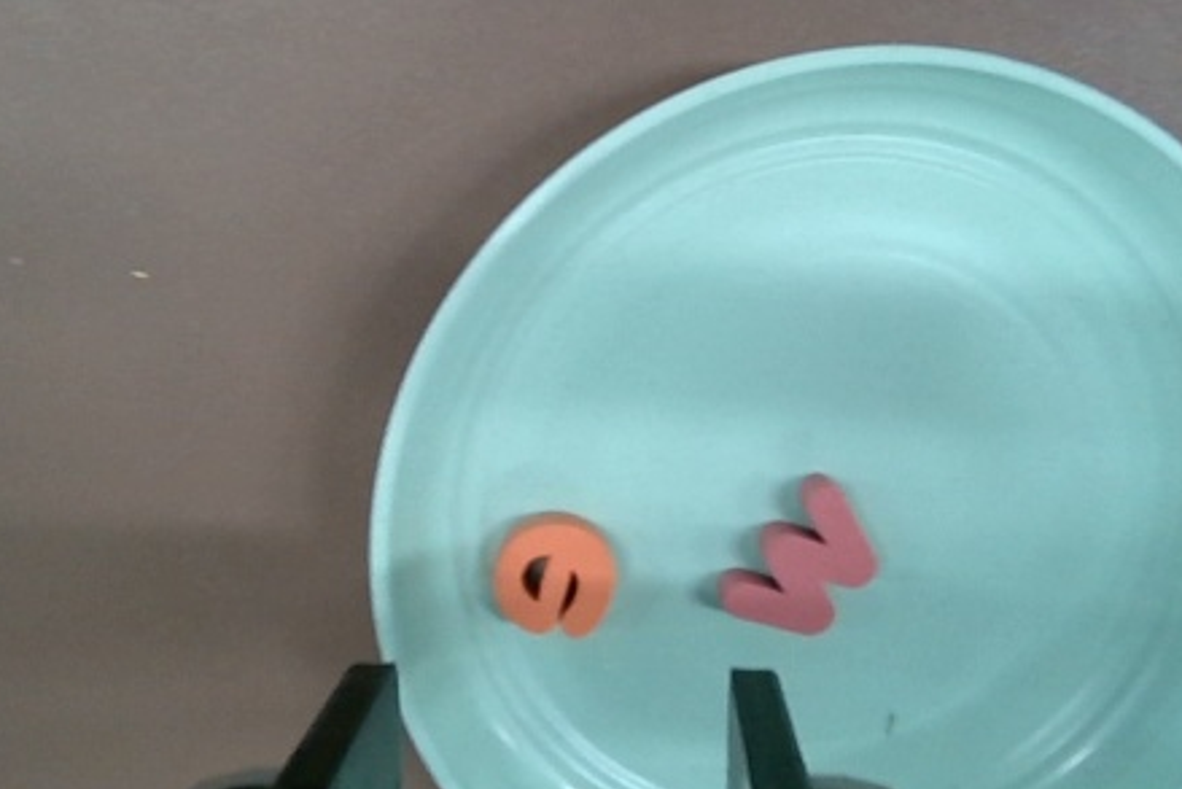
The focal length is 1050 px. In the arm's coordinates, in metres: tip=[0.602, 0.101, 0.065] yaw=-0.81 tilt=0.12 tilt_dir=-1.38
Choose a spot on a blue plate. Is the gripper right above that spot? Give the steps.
Blue plate: at (938, 281)
Spot straight below the gripper: (555, 580)
Error right in the image ≈ 0.082 m
Error up in the image ≈ 0.061 m
Image right, in the arm's axes = (cos(yaw), sin(yaw)) = (cos(-0.81), sin(-0.81)) = (0.689, -0.724)
Image up, in the arm's axes = (-sin(yaw), cos(yaw)) = (0.724, 0.689)
Move = error right × image right + error up × image up = 0.082 × (0.689, -0.724) + 0.061 × (0.724, 0.689) = (0.101, -0.017) m
New position = tip + move = (0.602, 0.101) + (0.101, -0.017) = (0.703, 0.084) m
Length of the move = √(0.101² + (-0.017)²) = 0.102 m
Lined up (within 0.02 m)? 0.102 ≥ 0.02, so no
